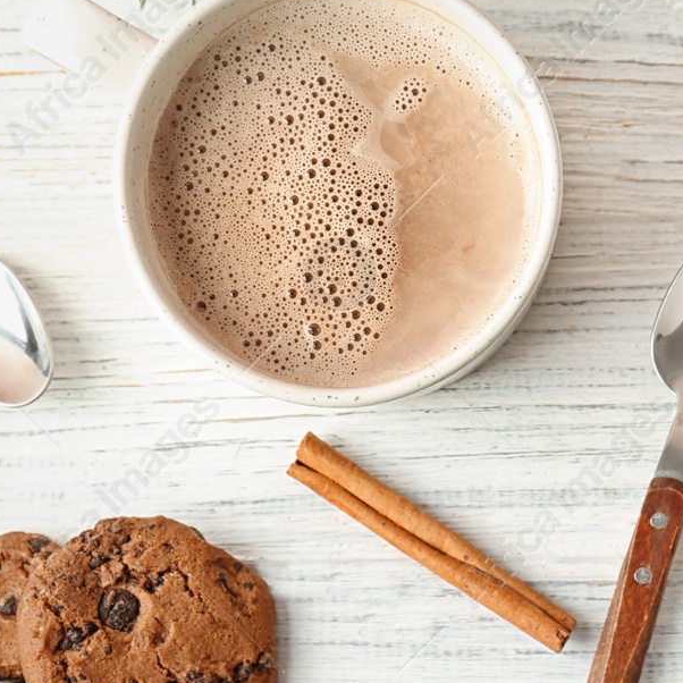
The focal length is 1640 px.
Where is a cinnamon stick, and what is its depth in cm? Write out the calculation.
Position in the image: (428, 544)
Opposite edges: (297, 449), (566, 638)
Span in the image = √((566 − 297)² + (638 − 449)²) = 329 px
Real span ≈ 8.4 cm
Distance from the camera = focal length × real span / span in the image = 1640 × 8.4 / 329 = 41.9 cm
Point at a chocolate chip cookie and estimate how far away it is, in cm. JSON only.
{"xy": [150, 649], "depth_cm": 40.4}
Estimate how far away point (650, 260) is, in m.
0.42
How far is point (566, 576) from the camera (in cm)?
42.2
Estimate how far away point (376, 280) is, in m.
0.40
